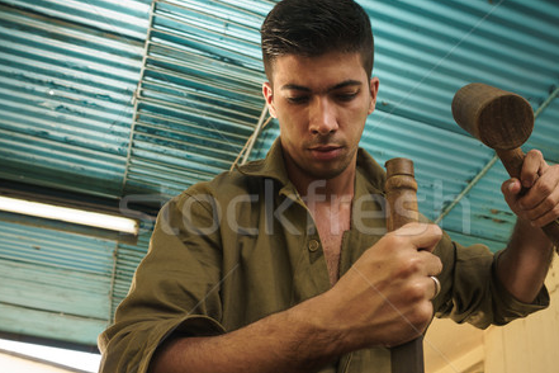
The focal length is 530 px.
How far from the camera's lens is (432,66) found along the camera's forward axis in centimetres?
417

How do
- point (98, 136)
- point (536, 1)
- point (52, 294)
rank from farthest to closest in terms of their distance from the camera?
point (52, 294)
point (98, 136)
point (536, 1)

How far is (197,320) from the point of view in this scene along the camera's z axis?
1.12 m

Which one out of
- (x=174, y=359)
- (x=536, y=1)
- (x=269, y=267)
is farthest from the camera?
(x=536, y=1)

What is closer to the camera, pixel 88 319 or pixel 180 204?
pixel 180 204

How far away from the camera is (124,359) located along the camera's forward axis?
1053mm

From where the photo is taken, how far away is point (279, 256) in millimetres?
1463

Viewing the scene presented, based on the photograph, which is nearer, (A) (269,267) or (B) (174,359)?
(B) (174,359)

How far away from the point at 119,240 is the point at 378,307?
5583 millimetres

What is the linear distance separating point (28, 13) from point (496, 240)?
4812mm

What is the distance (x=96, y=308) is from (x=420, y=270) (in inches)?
326

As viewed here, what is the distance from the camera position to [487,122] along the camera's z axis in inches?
56.5

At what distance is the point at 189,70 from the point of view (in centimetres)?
463

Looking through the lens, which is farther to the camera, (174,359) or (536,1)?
(536,1)

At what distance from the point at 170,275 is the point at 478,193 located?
4396 millimetres

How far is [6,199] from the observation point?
5867 millimetres

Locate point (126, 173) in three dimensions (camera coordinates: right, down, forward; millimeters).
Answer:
(-1630, -139, 5749)

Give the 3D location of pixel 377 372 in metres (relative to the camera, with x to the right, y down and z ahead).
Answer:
(0.25, 0.47, 1.32)

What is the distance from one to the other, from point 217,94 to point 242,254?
3.54 metres

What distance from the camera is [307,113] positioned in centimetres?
166

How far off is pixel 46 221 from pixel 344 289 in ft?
19.1

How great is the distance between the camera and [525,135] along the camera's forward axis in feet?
4.69

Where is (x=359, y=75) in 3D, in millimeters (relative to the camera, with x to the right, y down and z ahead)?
(261, -362, 1759)
